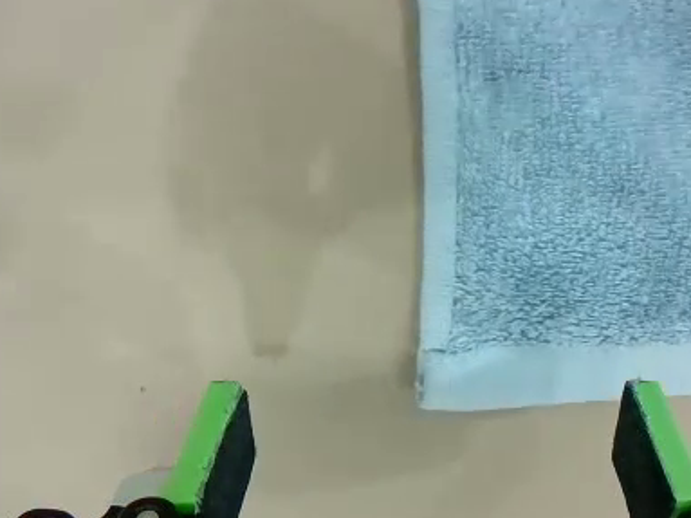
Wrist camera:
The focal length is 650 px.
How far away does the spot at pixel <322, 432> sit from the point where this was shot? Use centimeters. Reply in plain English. The spot at pixel <322, 432> is at a depth of 17.5 cm.
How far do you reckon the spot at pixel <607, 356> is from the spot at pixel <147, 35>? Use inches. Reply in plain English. The spot at pixel <607, 356> and the spot at pixel <147, 35> are 5.4 in apart.
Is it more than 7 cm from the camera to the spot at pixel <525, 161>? yes
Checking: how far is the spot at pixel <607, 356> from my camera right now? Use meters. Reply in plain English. In camera coordinates, the spot at pixel <607, 356> has a depth of 0.163 m.
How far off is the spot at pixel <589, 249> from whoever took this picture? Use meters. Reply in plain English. Seen from the camera, the spot at pixel <589, 249> lies at a depth of 0.149 m.
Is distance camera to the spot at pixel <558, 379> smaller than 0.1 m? no
